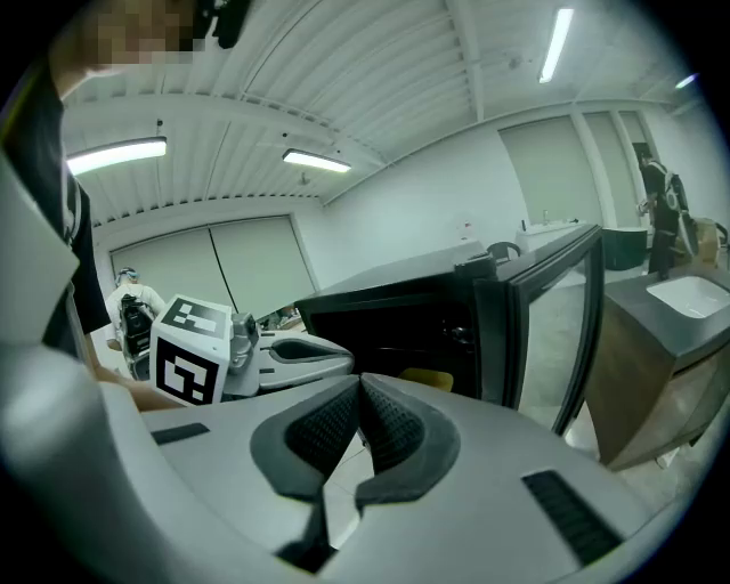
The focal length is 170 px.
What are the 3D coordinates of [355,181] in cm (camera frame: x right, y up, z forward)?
(-18.1, 233.4, 345.1)

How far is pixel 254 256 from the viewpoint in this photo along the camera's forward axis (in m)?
3.012

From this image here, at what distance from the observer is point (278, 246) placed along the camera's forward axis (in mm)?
3417

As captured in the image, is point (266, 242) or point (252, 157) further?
point (266, 242)

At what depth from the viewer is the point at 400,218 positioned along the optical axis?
3.251 m

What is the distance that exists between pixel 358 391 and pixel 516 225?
3.365 metres

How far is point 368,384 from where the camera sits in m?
0.093

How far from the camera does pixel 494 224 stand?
234.1 cm

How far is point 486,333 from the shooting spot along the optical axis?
0.144 meters

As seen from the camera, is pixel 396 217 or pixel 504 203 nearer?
pixel 504 203

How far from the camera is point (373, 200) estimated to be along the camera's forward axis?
344.9cm

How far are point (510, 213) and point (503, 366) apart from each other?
3.261 meters

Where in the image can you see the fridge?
(399, 319)

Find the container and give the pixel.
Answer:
(424, 378)

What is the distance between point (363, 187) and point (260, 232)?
237.5 centimetres

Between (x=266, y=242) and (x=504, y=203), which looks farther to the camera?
(x=266, y=242)

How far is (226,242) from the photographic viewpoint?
102.33 inches

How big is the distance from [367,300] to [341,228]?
4.144 metres

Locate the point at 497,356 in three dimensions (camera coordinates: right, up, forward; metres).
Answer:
(0.126, -0.065, 0.132)
